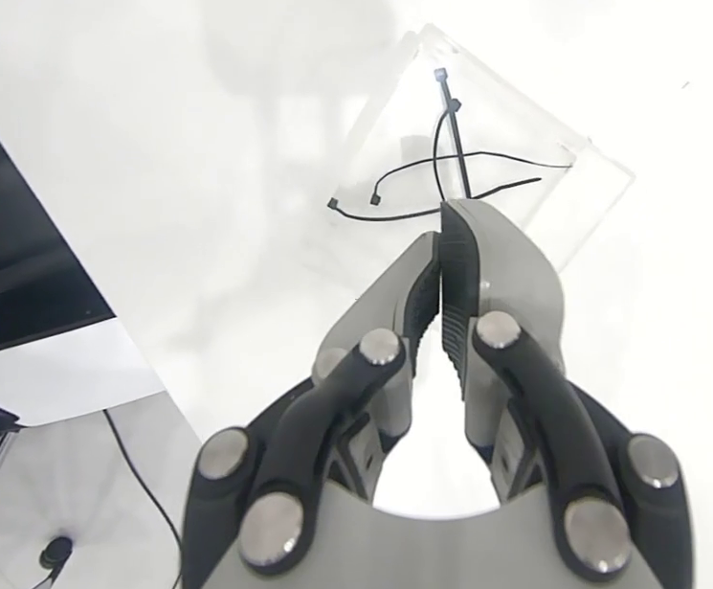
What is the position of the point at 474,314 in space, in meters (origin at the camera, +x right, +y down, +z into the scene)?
(0.028, 0.004, 0.097)

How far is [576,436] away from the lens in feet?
0.22

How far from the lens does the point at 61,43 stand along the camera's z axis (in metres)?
0.17

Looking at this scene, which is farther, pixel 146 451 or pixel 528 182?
pixel 146 451

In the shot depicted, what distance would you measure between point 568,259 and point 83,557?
5.097ft

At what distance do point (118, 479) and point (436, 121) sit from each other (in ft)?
4.29

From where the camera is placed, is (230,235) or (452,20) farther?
(230,235)

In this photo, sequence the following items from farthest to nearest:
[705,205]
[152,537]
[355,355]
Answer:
[152,537]
[705,205]
[355,355]

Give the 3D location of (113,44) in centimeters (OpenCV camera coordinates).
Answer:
(-8.9, -9.5, 16.7)

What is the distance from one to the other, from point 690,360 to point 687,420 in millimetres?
45

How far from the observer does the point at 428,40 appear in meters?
0.15

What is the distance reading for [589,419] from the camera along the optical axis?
70mm

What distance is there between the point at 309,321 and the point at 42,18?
0.15 m

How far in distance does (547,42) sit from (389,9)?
0.07 m

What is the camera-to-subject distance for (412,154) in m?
0.18

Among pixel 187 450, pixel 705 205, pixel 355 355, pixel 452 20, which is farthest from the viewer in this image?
pixel 187 450

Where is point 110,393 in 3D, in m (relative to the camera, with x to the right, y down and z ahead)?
(-0.319, 0.122, 0.681)

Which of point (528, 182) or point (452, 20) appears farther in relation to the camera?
point (528, 182)

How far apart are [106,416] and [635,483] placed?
49.22 inches

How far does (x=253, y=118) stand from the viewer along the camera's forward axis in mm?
175

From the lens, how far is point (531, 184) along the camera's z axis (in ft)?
0.58

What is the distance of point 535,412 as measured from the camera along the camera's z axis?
72 mm

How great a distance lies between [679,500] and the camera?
6.2cm
